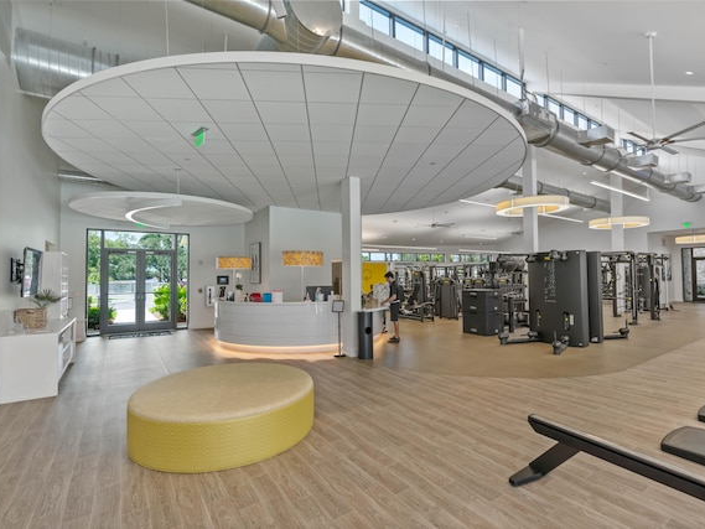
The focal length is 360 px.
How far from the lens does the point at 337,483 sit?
8.33ft

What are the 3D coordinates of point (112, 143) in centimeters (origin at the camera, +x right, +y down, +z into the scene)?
(-327, -165, 493)

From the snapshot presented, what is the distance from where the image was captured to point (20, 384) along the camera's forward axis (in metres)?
4.59

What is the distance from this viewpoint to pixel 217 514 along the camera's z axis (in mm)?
2222

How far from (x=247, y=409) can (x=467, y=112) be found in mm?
3725

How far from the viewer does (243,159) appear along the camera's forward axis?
5715mm

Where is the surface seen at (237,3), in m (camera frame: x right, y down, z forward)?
(-1.24, -2.81, 3.86)

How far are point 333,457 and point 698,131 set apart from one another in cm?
1261

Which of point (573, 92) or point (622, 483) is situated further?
point (573, 92)

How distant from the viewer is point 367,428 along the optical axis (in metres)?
3.47

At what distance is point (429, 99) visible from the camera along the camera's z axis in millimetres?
3710

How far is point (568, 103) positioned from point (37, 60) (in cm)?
1178

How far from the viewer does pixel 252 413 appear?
9.36 feet

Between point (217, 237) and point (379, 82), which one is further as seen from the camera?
point (217, 237)

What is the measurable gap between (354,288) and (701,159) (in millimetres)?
15953

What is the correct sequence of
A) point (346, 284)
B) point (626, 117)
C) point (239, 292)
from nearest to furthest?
point (346, 284)
point (239, 292)
point (626, 117)

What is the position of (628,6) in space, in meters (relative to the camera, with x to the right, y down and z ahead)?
(3.57, -3.32, 4.54)

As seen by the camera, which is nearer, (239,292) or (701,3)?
(701,3)

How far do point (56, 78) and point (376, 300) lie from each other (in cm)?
720

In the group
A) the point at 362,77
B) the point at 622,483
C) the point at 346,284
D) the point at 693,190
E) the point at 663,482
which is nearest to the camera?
the point at 663,482

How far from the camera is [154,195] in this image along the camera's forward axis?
5838 mm

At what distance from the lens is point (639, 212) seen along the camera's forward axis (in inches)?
649

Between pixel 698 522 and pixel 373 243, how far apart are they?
21002mm
